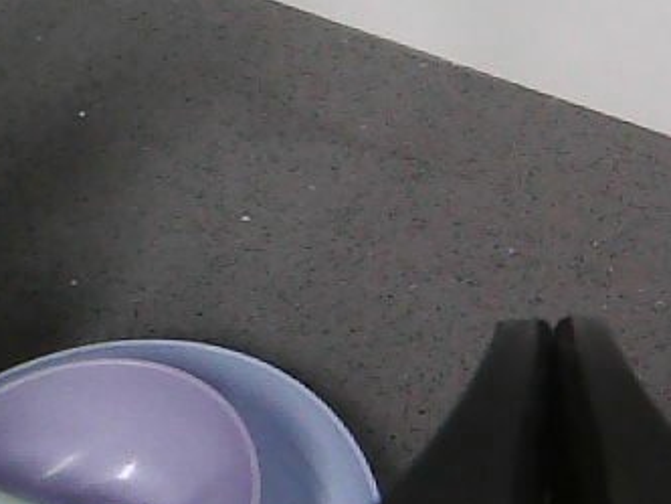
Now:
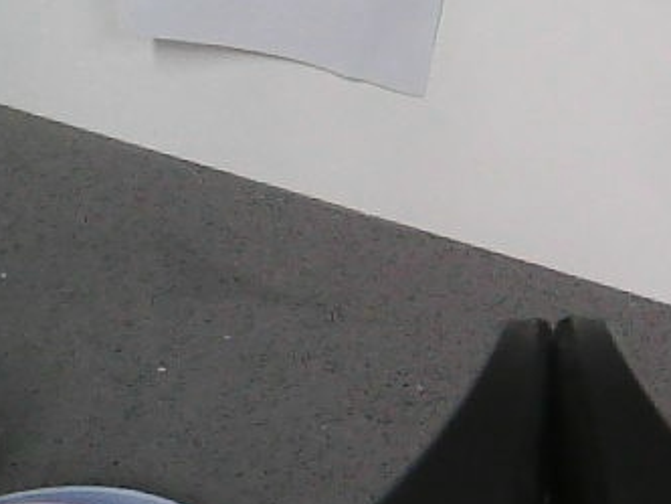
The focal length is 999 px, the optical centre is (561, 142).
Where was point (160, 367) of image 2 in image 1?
[244, 216]
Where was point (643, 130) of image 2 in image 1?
out of view
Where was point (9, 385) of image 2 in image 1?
[90, 229]
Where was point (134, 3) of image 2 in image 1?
out of view
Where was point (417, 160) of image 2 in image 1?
[510, 7]
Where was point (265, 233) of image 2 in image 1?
[349, 80]
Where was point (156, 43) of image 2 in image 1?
out of view
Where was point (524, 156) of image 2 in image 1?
[628, 6]
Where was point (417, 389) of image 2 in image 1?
[508, 252]
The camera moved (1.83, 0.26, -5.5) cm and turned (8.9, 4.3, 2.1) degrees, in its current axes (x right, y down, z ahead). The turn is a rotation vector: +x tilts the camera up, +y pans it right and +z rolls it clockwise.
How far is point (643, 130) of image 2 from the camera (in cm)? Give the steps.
In image 1: out of view, so can't triangulate
Depth by eye: about 64.1 cm
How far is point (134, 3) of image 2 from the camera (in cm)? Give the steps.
In image 1: out of view, so can't triangulate
Depth by eye: about 65.0 cm
